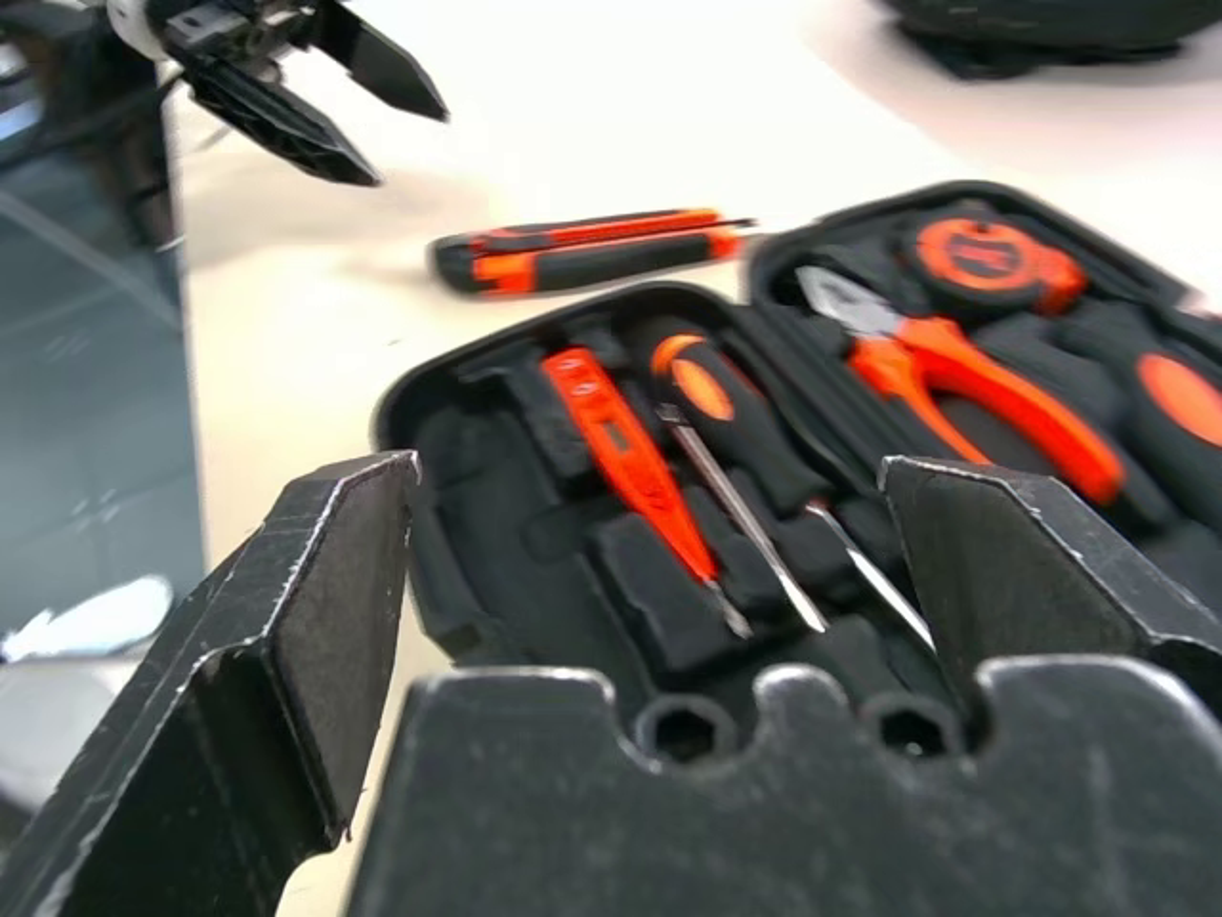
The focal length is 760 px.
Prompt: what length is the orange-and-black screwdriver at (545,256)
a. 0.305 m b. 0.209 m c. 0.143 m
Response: c

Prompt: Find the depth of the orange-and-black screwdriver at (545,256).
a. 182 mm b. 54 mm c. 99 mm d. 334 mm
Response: d

